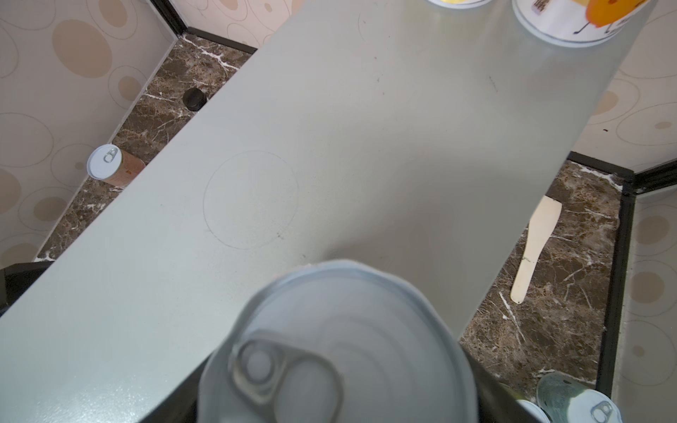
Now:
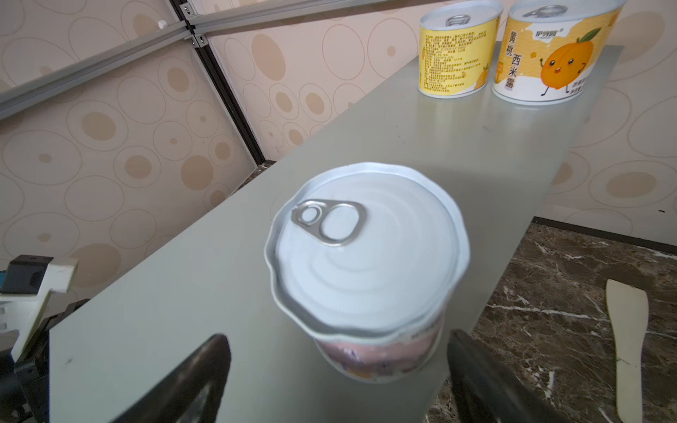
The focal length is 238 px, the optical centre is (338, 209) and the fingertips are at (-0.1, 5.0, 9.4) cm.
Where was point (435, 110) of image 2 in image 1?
[431, 25]
